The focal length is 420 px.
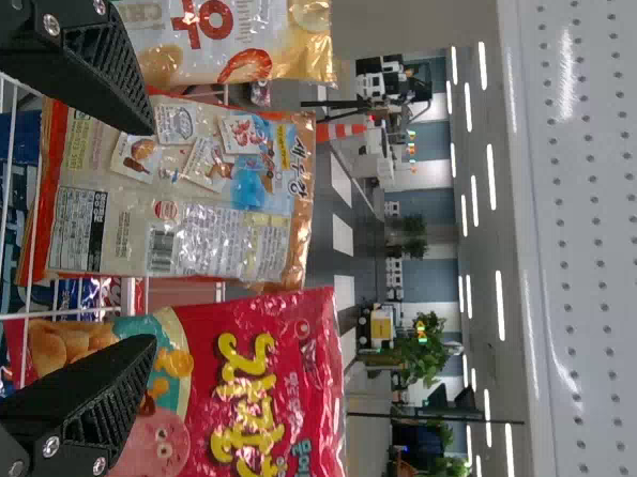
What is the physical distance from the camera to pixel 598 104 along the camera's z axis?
1.024 feet

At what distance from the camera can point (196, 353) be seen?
0.312 metres

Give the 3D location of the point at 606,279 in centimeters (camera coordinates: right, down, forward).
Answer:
(20.5, 2.9, 29.7)

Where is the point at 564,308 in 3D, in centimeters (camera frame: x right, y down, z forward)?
(17.7, 5.0, 30.0)

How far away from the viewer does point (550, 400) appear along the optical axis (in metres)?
0.296

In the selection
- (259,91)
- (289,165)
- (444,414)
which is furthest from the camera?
(444,414)

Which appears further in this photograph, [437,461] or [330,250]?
[437,461]

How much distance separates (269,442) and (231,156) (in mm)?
224

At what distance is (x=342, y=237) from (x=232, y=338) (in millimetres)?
5631

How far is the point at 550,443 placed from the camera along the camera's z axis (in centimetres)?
29.2

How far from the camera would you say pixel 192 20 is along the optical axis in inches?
13.03

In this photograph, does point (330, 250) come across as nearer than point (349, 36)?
No

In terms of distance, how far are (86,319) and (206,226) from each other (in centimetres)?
13.7

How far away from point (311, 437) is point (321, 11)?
362 millimetres

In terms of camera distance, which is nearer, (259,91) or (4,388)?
(4,388)

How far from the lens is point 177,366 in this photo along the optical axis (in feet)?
1.004

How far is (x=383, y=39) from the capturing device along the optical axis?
2.207 m

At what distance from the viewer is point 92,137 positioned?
0.984 feet

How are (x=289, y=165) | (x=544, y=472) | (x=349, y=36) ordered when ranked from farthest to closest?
(x=349, y=36) > (x=289, y=165) > (x=544, y=472)

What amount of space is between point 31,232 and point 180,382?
0.506 ft

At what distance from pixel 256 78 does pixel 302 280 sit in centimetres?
18.7

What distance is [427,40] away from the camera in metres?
2.247

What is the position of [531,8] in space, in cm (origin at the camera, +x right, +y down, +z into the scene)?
(17.1, -18.5, 33.1)
